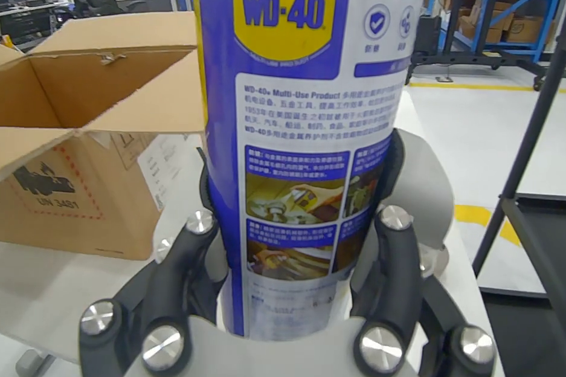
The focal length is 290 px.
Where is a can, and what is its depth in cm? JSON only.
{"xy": [301, 96], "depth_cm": 6.7}
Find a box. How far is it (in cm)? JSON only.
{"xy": [48, 133], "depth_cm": 20.5}
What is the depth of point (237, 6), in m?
0.062
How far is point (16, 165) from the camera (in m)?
0.172
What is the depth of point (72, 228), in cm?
29.0
